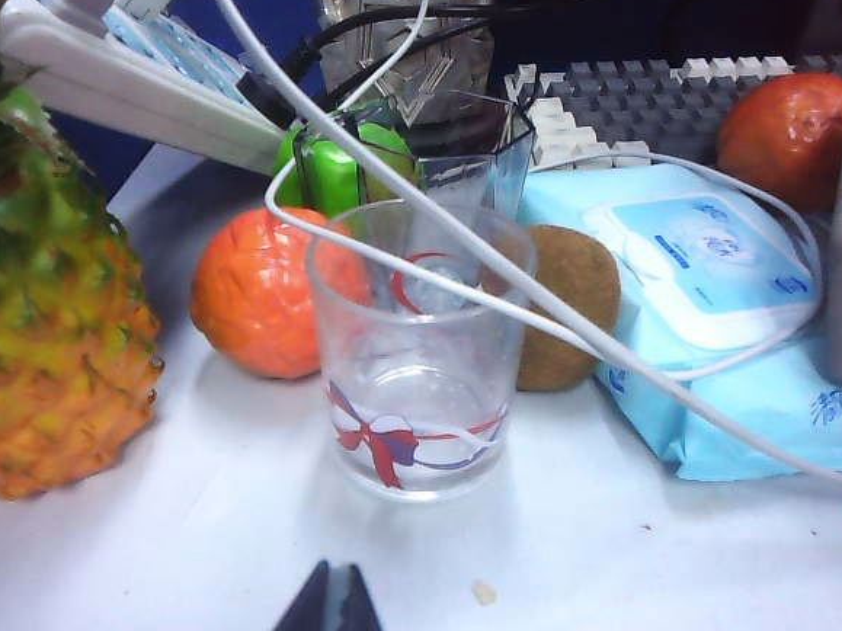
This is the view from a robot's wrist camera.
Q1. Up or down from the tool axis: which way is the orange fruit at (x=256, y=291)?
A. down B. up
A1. A. down

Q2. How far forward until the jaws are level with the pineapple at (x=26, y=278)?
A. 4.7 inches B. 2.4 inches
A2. A. 4.7 inches

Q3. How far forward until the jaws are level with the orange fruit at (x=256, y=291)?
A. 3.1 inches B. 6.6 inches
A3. B. 6.6 inches

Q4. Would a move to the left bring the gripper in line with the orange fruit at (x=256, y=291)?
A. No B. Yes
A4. B. Yes

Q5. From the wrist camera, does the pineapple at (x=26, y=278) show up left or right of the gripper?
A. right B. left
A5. B. left

